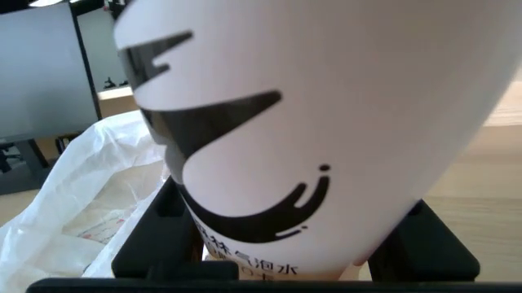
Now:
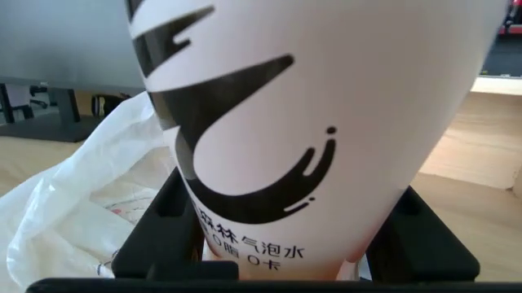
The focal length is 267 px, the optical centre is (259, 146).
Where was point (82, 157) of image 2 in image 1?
[44, 198]
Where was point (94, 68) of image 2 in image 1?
[46, 114]
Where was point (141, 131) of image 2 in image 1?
[98, 162]
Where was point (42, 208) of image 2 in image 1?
[14, 250]
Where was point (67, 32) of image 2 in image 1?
[11, 87]
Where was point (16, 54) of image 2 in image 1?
out of view
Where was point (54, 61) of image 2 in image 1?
[6, 116]
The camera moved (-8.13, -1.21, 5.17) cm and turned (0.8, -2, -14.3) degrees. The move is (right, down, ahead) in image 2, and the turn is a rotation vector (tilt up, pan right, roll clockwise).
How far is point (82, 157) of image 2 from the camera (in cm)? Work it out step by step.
Match in image 1: (44, 198)
Lens distortion: small
Corrected for the turn = (44, 198) rotated by (-0.8, 2, 14.3) degrees = (52, 148)
Parallax in x = 52 - 82 = -30 px
Pixels from centre = 52 - 259 = -207 px
Depth = (focal length * move right - pixels from centre * move ahead) / parallax = (267 * (-8.13) - (-207) * 5.17) / (-30) = (-2170.71 - (-1070.19)) / (-30) = -1100.52 / (-30) = 36.7 cm
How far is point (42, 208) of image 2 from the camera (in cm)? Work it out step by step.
Match in image 1: (14, 250)
Lens distortion: small
Corrected for the turn = (14, 250) rotated by (-0.8, 2, 14.3) degrees = (12, 190)
Parallax in x = 12 - 42 = -30 px
Pixels from centre = 12 - 259 = -247 px
Depth = (focal length * move right - pixels from centre * move ahead) / parallax = (267 * (-8.13) - (-247) * 5.17) / (-30) = (-2170.71 - (-1276.99)) / (-30) = -893.72 / (-30) = 29.8 cm
